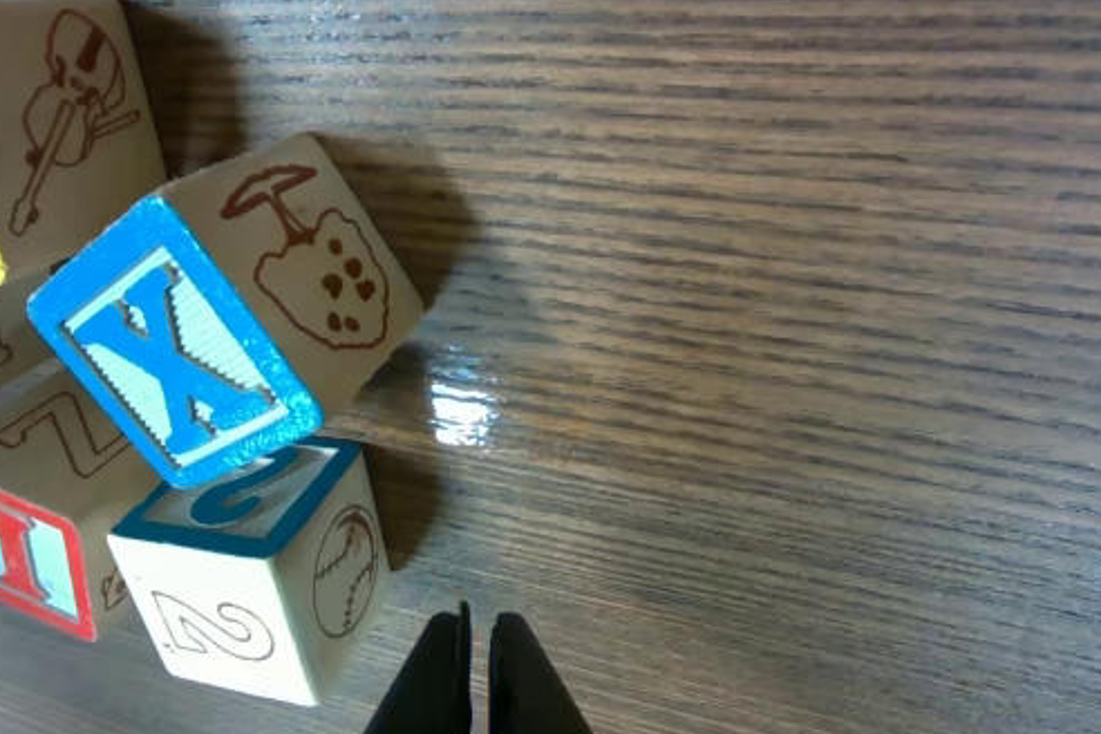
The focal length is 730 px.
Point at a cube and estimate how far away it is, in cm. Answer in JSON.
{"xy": [249, 553], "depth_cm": 9.9}
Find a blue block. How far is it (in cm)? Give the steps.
Position in the image: (139, 314)
Edge pixels: (88, 247), (252, 458)
Apparent span = sqrt((252 - 88)**2 + (458 - 247)**2) = 267 px
Actual span ~ 2.9 cm
Distance = focal length * actual span / apparent span = 730 * 2.9 / 267 = 7.9 cm
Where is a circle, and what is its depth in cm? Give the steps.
Position in the image: (347, 553)
Edge pixels: (338, 637), (353, 506)
Apparent span = sqrt((353 - 338)**2 + (637 - 506)**2) = 132 px
Actual span ~ 2.1 cm
Distance = focal length * actual span / apparent span = 730 * 2.1 / 132 = 11.6 cm
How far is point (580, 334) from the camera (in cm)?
9.8
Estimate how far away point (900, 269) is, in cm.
8.2
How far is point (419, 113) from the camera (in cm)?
9.0
